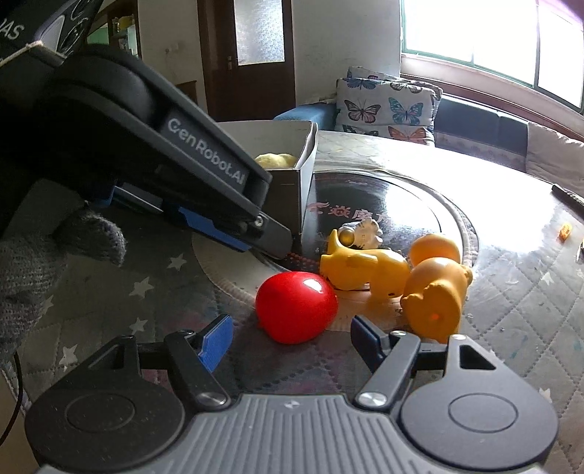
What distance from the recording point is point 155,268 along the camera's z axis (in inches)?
9.28

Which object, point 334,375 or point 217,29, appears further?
point 217,29

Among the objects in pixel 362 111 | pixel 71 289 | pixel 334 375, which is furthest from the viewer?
pixel 362 111

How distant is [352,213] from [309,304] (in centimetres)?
16.3

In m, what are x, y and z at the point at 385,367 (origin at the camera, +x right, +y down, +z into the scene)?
(0.027, 0.037, 0.068)

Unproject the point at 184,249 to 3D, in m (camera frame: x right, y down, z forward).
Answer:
(-0.107, 0.011, 0.257)

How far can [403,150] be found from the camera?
489mm

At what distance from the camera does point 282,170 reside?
228 mm

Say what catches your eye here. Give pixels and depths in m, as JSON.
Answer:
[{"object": "red ball", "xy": [295, 306], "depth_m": 0.169}, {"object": "box", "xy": [305, 161], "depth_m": 0.250}]

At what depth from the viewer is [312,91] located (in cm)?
182.6

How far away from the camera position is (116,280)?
0.222m

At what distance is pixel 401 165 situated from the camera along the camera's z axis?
0.424m

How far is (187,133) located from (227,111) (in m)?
2.646

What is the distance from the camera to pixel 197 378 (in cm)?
6.2

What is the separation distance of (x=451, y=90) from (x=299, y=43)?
120.7 cm

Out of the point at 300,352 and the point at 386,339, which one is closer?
the point at 386,339

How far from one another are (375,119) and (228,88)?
1532 mm

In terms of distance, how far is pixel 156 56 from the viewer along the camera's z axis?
2.020m
